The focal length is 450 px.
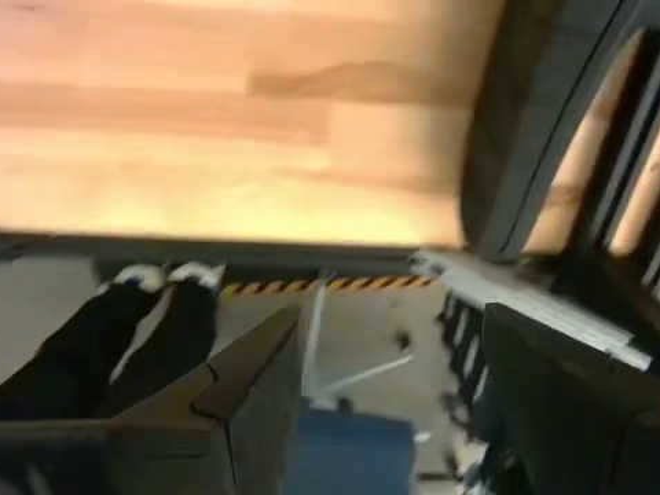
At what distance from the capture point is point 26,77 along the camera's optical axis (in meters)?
0.250

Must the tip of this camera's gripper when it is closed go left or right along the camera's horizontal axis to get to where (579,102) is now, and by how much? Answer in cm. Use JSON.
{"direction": "right", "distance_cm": 9.2}

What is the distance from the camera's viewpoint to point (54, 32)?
0.238m

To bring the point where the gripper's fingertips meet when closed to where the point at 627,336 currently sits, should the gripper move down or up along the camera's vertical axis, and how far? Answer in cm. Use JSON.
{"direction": "down", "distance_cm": 3.2}

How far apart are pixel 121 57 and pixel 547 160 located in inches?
8.93

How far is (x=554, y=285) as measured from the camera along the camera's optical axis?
0.319 m

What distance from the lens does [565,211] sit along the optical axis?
297 millimetres

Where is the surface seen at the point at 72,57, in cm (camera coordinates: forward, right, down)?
(24.5, -13.6, -10.1)

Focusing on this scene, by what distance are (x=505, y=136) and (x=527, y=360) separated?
164 mm

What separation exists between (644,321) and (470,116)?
0.151 m

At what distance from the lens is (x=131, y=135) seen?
268mm

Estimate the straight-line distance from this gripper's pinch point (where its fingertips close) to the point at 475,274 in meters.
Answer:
0.204

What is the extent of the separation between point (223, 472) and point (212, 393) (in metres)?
0.012

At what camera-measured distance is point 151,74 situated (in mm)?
250

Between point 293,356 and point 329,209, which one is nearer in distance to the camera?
point 293,356

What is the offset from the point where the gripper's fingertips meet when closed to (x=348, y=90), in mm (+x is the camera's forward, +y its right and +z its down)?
(148, -7, -108)

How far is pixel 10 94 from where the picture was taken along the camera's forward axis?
255mm

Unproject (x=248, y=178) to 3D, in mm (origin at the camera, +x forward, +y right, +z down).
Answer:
(284, -50, -43)

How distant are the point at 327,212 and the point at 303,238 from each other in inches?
1.03

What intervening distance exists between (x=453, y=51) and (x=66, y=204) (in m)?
0.252

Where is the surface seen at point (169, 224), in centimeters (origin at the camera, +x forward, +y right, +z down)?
(30.1, -10.4, -1.5)

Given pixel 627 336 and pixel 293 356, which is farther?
pixel 627 336

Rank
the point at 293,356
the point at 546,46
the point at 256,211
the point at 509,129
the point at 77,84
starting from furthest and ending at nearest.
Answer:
the point at 256,211 > the point at 77,84 > the point at 509,129 > the point at 546,46 > the point at 293,356

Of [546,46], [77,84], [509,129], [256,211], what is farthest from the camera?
[256,211]

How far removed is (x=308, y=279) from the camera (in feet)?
1.095

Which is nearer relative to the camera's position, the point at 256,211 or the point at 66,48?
the point at 66,48

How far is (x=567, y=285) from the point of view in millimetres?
308
